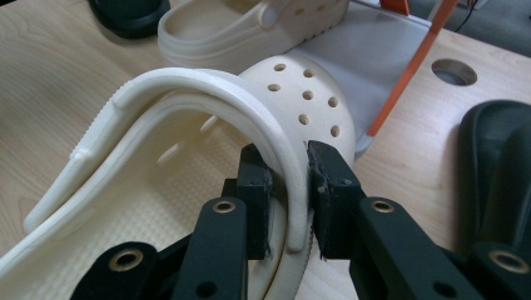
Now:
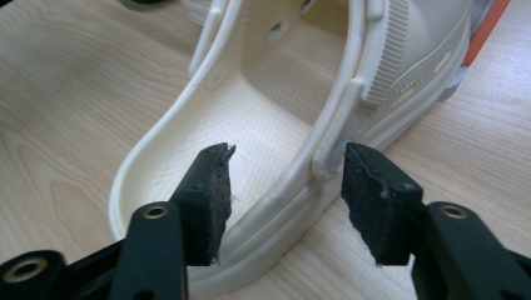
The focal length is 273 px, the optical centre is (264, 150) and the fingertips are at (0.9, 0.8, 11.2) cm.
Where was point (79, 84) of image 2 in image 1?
[54, 107]
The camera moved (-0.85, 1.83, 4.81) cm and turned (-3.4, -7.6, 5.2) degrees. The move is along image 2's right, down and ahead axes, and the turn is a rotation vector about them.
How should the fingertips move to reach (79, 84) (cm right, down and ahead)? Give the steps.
In image 1: (54, 107)
Lens distortion: small
Corrected for the turn = (54, 107) rotated by (3.4, 7.6, -5.2) degrees = (102, 111)
Disparity in y = 111 − 84 = 27 px
Pixels from centre = 111 − 150 = -39 px
Depth = (focal length × move down − pixels from centre × move ahead) / disparity = (273 × 1.83 − (-39) × 4.81) / 27 = (499.59 − (-187.59)) / 27 = 687.18 / 27 = 25.5 cm
Right of the camera ≈ -17.5 cm
Down from the camera ≈ -6.3 cm
Offset = (right, down, depth) − fingertips = (-17.5, -6.3, 25.5) − (0.9, 0.8, 11.2) = (-18.4, -7.1, 14.3) cm
Between the fingers? no
